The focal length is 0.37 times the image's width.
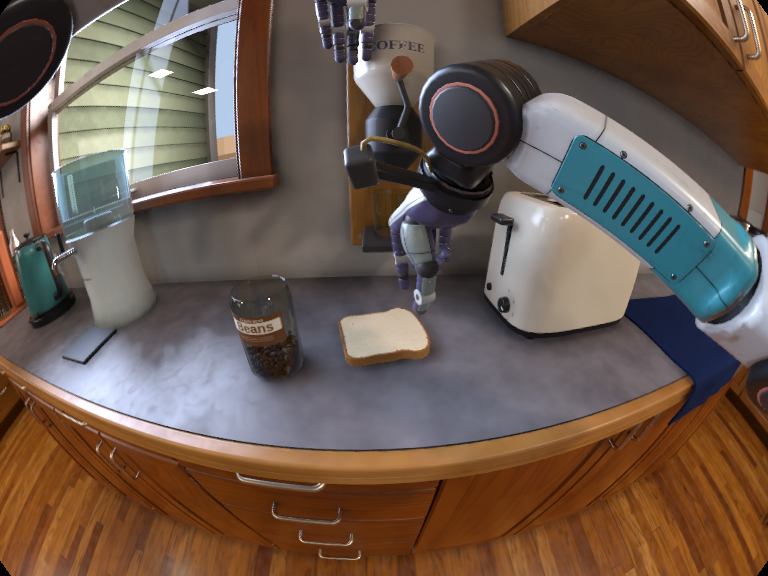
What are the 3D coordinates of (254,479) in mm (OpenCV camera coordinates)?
(-174, 258, 294)

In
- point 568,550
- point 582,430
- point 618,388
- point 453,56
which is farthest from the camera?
point 568,550

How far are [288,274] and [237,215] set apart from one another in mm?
162

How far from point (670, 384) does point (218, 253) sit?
852mm

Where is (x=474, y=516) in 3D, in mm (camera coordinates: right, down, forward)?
(205, 518, 475)

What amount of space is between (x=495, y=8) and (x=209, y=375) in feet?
2.573

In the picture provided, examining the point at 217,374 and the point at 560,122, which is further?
the point at 217,374

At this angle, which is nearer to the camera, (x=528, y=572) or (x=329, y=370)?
(x=329, y=370)

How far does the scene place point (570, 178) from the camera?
12.8cm

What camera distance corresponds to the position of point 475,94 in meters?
0.126

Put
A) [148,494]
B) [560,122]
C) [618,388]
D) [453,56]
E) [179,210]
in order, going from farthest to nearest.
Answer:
[148,494]
[179,210]
[453,56]
[618,388]
[560,122]

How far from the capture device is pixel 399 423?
10.23 inches

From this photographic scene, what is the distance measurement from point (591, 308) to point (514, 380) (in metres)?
0.181

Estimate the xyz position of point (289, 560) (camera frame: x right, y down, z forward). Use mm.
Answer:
(-335, 967, 635)

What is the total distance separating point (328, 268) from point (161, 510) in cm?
116.1

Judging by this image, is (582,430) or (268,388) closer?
(582,430)

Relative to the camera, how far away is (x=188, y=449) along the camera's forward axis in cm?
20.9

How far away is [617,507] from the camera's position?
0.655 meters

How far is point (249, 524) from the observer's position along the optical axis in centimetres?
50.2

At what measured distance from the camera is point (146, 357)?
32.0cm

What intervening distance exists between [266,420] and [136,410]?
0.607ft

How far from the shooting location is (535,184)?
149 mm

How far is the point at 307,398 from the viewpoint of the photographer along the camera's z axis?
0.288m
